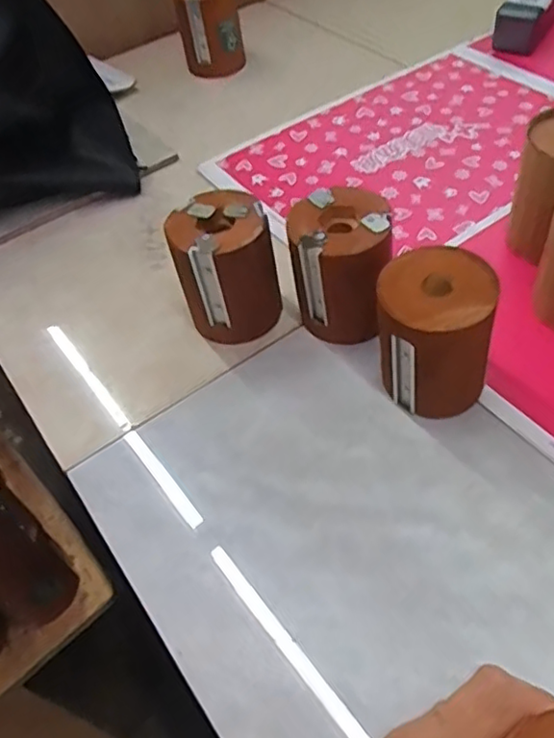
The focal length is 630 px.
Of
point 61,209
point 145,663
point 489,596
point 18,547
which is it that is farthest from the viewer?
point 145,663

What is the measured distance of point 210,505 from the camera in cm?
43.6

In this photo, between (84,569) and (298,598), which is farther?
(84,569)

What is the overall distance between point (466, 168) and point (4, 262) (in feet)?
1.61

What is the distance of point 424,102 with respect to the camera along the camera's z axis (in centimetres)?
74.8

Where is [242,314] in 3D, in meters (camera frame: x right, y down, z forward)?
(-0.028, -0.045, 0.519)

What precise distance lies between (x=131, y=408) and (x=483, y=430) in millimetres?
268

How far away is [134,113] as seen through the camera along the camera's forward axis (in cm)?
77.1

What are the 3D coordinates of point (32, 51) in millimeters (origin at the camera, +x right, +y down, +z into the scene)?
(-238, -310, 613)

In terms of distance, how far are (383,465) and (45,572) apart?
38.7 centimetres

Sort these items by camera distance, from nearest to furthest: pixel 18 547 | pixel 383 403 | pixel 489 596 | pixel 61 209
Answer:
pixel 489 596 → pixel 383 403 → pixel 18 547 → pixel 61 209

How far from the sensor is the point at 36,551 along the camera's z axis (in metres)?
0.61

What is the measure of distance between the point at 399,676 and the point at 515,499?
13.6 cm

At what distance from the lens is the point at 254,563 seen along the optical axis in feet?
1.32

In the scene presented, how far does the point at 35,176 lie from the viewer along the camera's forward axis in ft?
2.14

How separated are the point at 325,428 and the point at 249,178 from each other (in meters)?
0.35

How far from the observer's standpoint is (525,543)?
39.2 cm

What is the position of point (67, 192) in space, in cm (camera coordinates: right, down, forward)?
(-22.3, -18.9, 67.9)

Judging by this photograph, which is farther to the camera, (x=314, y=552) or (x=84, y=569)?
(x=84, y=569)

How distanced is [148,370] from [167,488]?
119 mm

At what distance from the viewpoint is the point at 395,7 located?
0.87 metres

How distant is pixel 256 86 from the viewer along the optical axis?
0.82m
